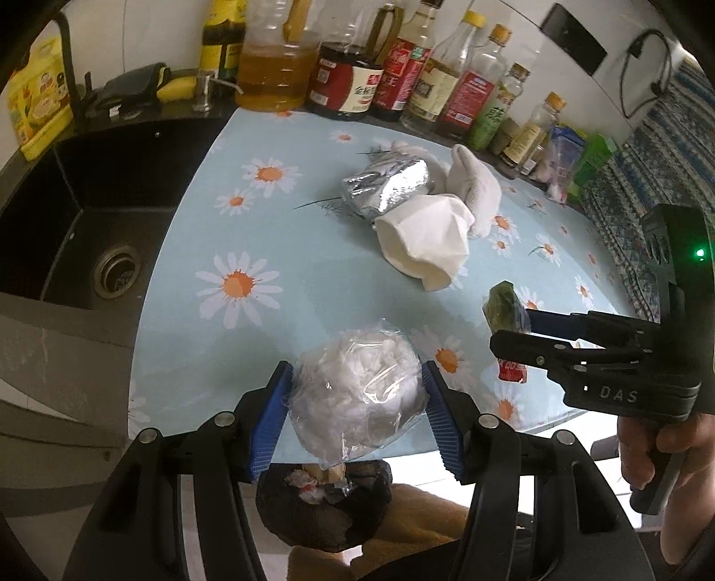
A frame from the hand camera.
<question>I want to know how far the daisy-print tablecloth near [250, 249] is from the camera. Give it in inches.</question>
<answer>Looking through the camera, the daisy-print tablecloth near [250, 249] is about 8.2 in away.</answer>
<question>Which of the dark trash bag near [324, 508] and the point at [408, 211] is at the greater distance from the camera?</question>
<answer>Seen from the camera, of the dark trash bag near [324, 508] and the point at [408, 211] the further one is the dark trash bag near [324, 508].</answer>
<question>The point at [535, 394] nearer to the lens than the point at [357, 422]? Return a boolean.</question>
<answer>false</answer>
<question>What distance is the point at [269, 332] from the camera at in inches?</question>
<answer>Along the camera's viewing axis, the point at [269, 332] is 7.2 in out.</answer>
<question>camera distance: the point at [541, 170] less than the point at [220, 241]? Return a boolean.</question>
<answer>false</answer>
